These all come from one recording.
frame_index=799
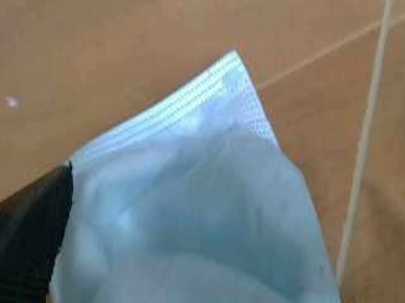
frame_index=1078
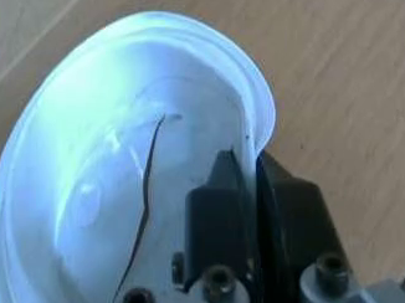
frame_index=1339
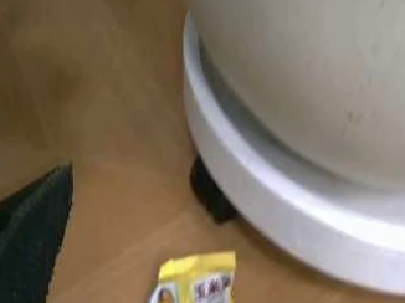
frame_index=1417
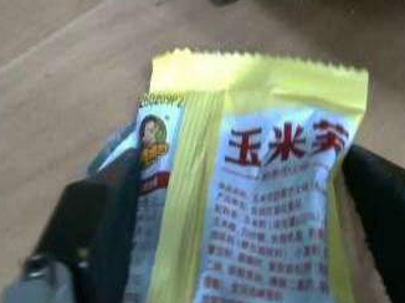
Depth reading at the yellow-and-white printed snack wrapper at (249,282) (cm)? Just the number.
14.2
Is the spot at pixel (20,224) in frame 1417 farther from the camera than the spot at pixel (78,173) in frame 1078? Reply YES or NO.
YES
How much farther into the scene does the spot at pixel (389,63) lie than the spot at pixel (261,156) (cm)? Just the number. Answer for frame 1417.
3.0
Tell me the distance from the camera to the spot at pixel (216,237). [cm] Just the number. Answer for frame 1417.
14.7
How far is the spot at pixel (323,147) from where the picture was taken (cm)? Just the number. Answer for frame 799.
24.1
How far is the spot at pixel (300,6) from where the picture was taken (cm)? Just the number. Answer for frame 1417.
20.6
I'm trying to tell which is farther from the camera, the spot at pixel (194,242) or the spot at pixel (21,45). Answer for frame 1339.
spot at pixel (21,45)
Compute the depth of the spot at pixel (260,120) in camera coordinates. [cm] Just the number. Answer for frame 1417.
16.5
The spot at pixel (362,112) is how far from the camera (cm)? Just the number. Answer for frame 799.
24.7
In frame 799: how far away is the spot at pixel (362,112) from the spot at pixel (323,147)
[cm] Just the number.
3.1
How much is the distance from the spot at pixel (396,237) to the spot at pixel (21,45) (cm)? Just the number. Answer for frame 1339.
61.2
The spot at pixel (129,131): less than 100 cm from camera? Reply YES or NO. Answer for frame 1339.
YES
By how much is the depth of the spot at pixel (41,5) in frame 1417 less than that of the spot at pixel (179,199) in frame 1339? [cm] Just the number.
28.8
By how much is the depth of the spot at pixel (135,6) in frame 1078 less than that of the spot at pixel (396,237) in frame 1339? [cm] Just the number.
11.6
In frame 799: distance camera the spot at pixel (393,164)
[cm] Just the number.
23.3
